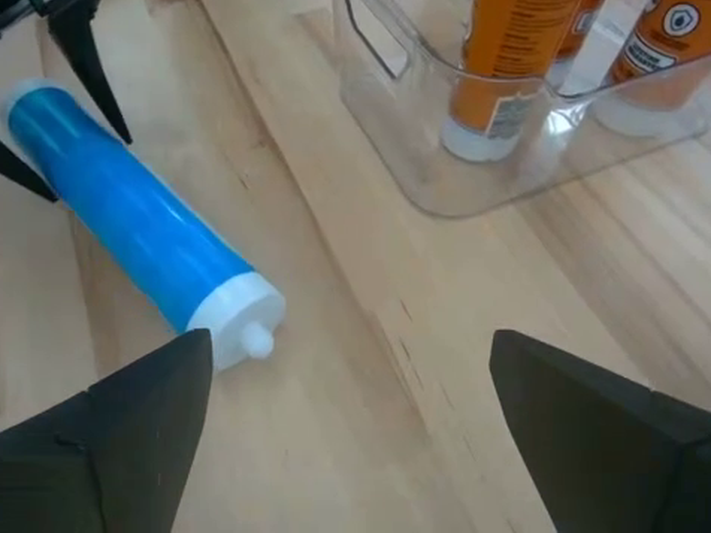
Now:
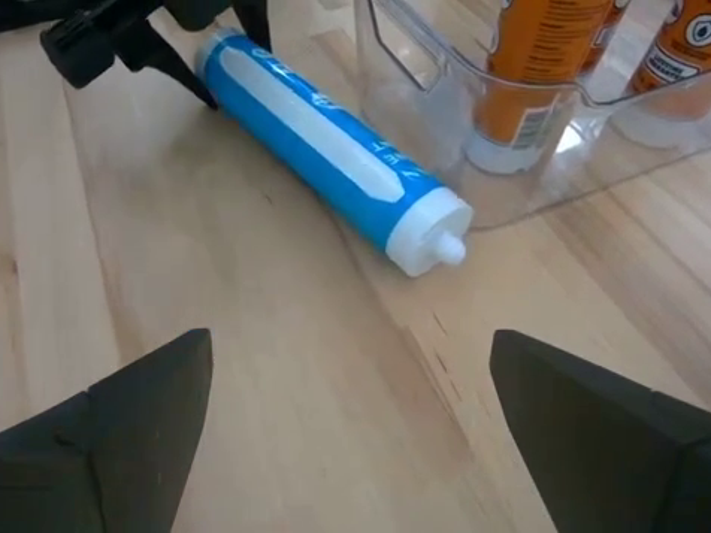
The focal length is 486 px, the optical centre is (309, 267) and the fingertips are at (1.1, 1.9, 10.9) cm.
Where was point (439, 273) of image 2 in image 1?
[410, 262]
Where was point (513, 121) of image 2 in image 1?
[486, 111]
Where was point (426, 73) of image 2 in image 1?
[396, 61]
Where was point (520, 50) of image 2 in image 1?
[492, 38]
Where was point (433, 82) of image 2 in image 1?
[403, 71]
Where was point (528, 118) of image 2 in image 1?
[501, 108]
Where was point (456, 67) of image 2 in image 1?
[424, 58]
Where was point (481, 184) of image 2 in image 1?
[459, 171]
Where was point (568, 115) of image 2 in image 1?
[542, 106]
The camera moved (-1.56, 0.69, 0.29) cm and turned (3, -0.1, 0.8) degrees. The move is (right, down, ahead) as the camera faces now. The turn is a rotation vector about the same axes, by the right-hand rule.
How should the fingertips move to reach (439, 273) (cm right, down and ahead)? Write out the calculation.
Match in image 1: (410, 262)
Lens distortion: small
Without the rotation = (410, 262) rotated by (-3, 0.1, -0.8) degrees = (411, 286)
Disparity in x = 411 - 439 = -28 px
Pixels from centre = 411 - 309 = 102 px
Depth = (focal length * move right - pixels from centre * move ahead) / disparity = (486 * (-1.56) - 102 * 0.29) / (-28) = (-758.16 - 29.58) / (-28) = -787.74 / (-28) = 28.1 cm
Right of the camera = (x - centre x) * depth / focal length = (439 - 309) * 28.1 / 486 = 7.5 cm
Down from the camera = (y - centre y) * depth / focal length = (273 - 267) * 28.1 / 486 = 0.3 cm
From the fingertips = (right, down, depth) - fingertips = (7.5, 0.3, 28.1) - (1.1, 1.9, 10.9) = (6.4, -1.6, 17.2) cm
Between the fingers? no
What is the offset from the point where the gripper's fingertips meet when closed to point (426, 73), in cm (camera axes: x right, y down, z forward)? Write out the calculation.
Match in image 1: (396, 61)
Lens distortion: small
Without the rotation = (396, 61) rotated by (-3, 0.1, -0.8) degrees = (392, 89)
Disparity in x = 392 - 426 = -34 px
Pixels from centre = 392 - 309 = 83 px
Depth = (focal length * move right - pixels from centre * move ahead) / disparity = (486 * (-1.56) - 83 * 0.29) / (-34) = (-758.16 - 24.07) / (-34) = -782.23 / (-34) = 23.0 cm
Right of the camera = (x - centre x) * depth / focal length = (426 - 309) * 23.0 / 486 = 5.5 cm
Down from the camera = (y - centre y) * depth / focal length = (73 - 267) * 23.0 / 486 = -9.2 cm
From the fingertips = (right, down, depth) - fingertips = (5.5, -9.2, 23.0) - (1.1, 1.9, 10.9) = (4.4, -11.1, 12.1) cm
Between the fingers? no
